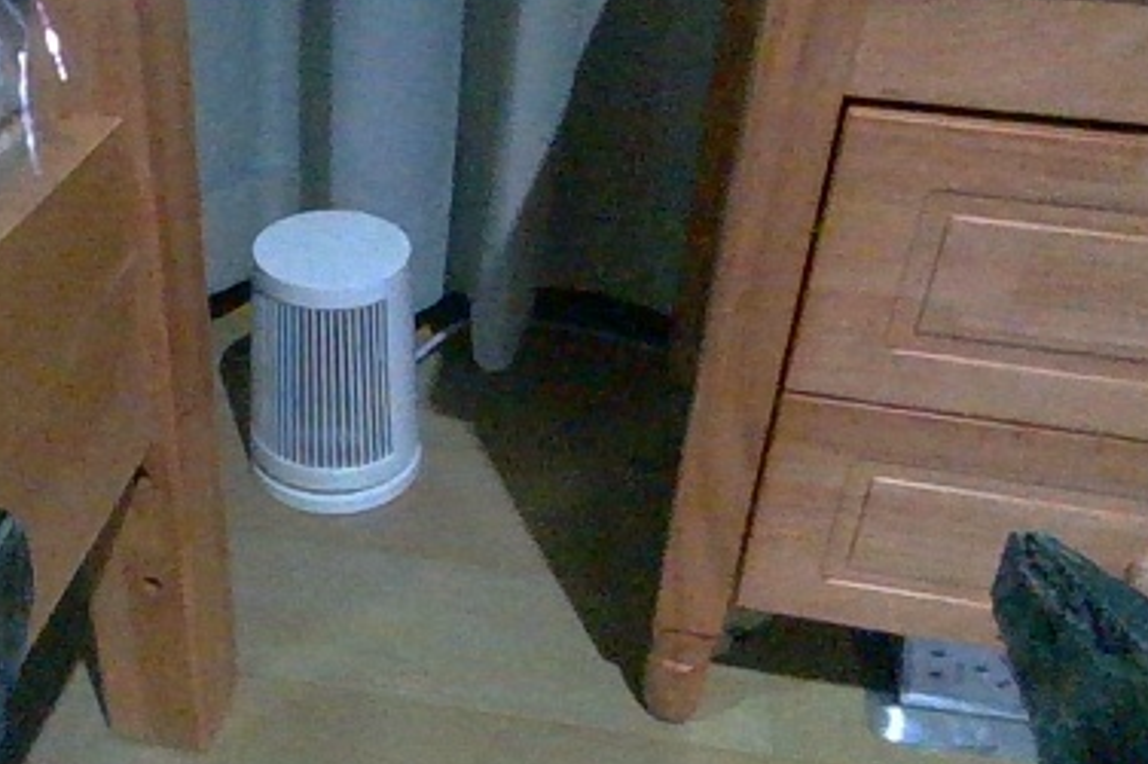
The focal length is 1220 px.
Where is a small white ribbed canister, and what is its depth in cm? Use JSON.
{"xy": [331, 444], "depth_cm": 87.2}
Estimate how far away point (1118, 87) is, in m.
0.455
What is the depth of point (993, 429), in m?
0.527
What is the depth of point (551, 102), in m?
0.843
